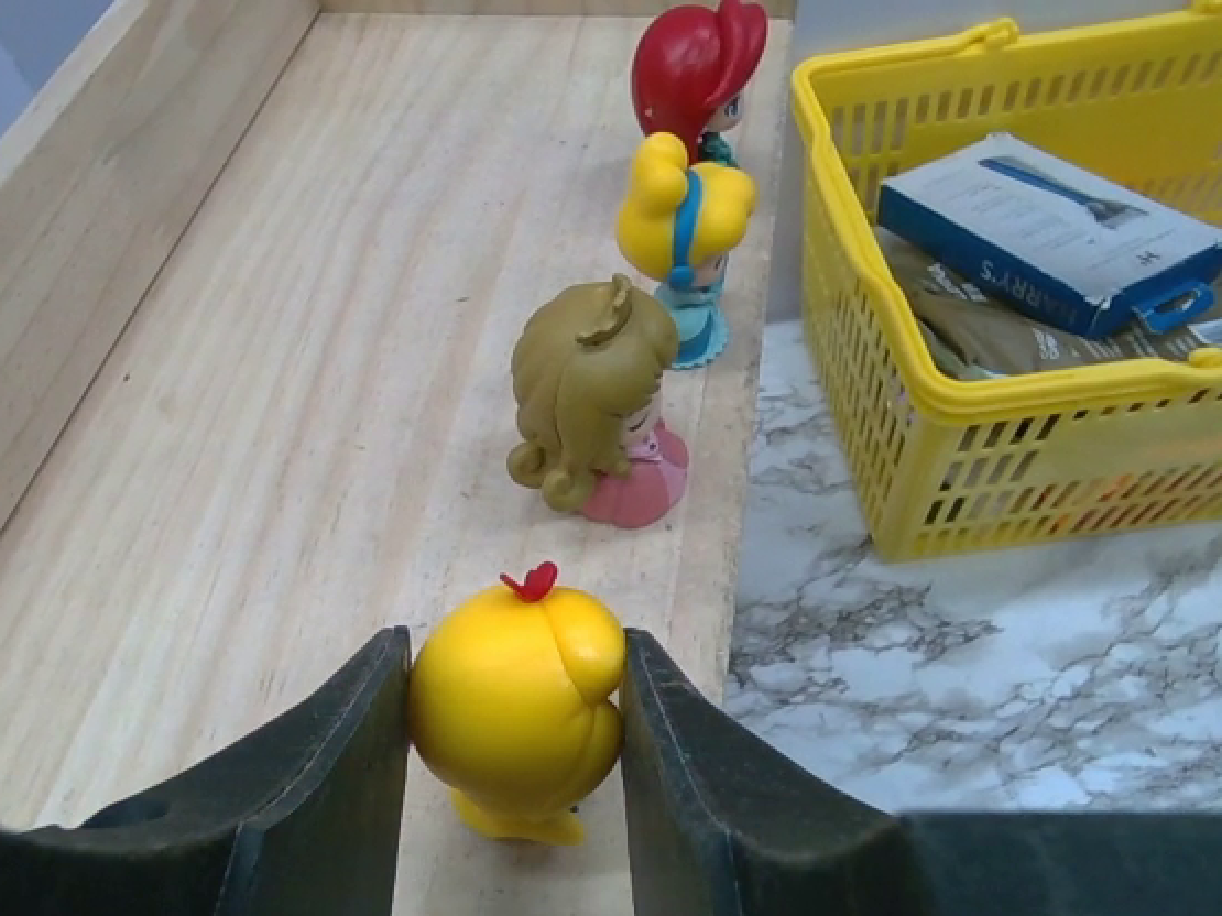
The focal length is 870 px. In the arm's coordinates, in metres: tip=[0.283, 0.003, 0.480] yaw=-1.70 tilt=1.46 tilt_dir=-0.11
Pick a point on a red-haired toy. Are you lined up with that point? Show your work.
Red-haired toy: pixel (696, 53)
Going straight down, the gripper lands at: (517, 647)
Offset right in the image ≈ 0.045 m
Offset up in the image ≈ 0.162 m
Image right, in the arm's axes = (cos(yaw), sin(yaw)) = (cos(-1.70), sin(-1.70)) = (-0.129, -0.992)
Image up, in the arm's axes = (-sin(yaw), cos(yaw)) = (0.992, -0.129)
Move = offset right × image right + offset up × image up = 0.045 × (-0.129, -0.992) + 0.162 × (0.992, -0.129) = (0.155, -0.066) m
New position = tip + move = (0.283, 0.003) + (0.155, -0.066) = (0.438, -0.063) m
Length of the move = √(0.155² + (-0.066)²) = 0.168 m
Lined up (within 0.02 m)? 0.168 ≥ 0.02, so no
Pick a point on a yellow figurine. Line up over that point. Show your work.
Yellow figurine: pixel (516, 677)
Going straight down, the gripper lands at: (517, 647)
Offset right in the image ≈ 0.003 m
Offset up in the image ≈ -0.013 m
Image right, in the arm's axes = (cos(yaw), sin(yaw)) = (cos(-1.70), sin(-1.70)) = (-0.129, -0.992)
Image up, in the arm's axes = (-sin(yaw), cos(yaw)) = (0.992, -0.129)
Move = offset right × image right + offset up × image up = 0.003 × (-0.129, -0.992) + (-0.013) × (0.992, -0.129) = (-0.013, -0.001) m
New position = tip + move = (0.283, 0.003) + (-0.013, -0.001) = (0.270, 0.002) m
Length of the move = √((-0.013)² + (-0.001)²) = 0.013 m
Already lined up (within 0.02 m)? 0.013 < 0.02, so yes
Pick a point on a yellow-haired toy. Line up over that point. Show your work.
Yellow-haired toy: pixel (683, 219)
Going straight down, the gripper lands at: (517, 647)
Offset right in the image ≈ 0.036 m
Offset up in the image ≈ 0.100 m
Image right, in the arm's axes = (cos(yaw), sin(yaw)) = (cos(-1.70), sin(-1.70)) = (-0.129, -0.992)
Image up, in the arm's axes = (-sin(yaw), cos(yaw)) = (0.992, -0.129)
Move = offset right × image right + offset up × image up = 0.036 × (-0.129, -0.992) + 0.100 × (0.992, -0.129) = (0.095, -0.049) m
New position = tip + move = (0.283, 0.003) + (0.095, -0.049) = (0.378, -0.046) m
Length of the move = √(0.095² + (-0.049)²) = 0.107 m
Already lined up (within 0.02 m)? 0.107 ≥ 0.02, so no
